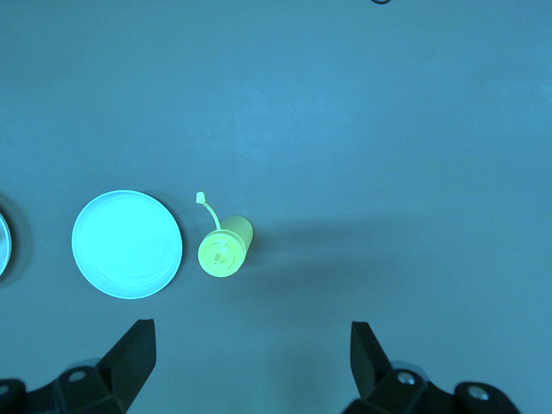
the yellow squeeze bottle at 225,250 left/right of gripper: Left
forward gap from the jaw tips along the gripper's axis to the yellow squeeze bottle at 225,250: 271 mm
